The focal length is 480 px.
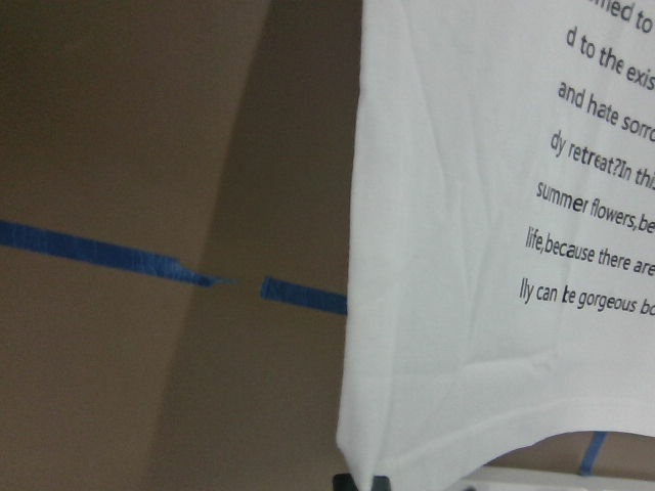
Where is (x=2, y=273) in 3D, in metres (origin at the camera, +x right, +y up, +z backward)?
(-0.128, -0.010, -0.186)

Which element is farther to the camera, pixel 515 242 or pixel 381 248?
pixel 515 242

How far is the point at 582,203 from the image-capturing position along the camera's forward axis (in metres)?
0.238

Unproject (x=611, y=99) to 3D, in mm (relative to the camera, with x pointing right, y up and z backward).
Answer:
(136, 72, -228)

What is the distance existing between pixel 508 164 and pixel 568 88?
0.157 feet

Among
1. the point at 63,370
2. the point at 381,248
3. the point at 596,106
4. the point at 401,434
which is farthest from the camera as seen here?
the point at 596,106

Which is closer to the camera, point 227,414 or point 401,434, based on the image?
point 401,434

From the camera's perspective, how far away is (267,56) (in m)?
0.191

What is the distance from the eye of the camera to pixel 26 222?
0.184 meters

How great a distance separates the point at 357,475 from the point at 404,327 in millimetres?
54

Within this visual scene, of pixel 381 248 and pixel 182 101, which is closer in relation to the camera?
pixel 381 248

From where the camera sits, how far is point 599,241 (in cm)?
24.8

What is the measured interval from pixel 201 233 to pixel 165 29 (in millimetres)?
80

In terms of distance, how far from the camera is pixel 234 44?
187mm

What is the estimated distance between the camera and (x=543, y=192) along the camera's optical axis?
226 millimetres

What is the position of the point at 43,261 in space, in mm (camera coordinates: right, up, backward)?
(-113, -5, -189)

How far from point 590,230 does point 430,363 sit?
12.0 cm

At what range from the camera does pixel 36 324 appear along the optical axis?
195 millimetres

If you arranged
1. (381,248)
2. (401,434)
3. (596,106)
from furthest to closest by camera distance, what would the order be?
(596,106)
(401,434)
(381,248)

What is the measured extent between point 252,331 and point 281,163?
7.9 cm

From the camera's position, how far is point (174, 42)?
7.14 inches

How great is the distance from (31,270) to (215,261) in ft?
0.234

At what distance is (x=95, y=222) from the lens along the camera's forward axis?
19.1 cm
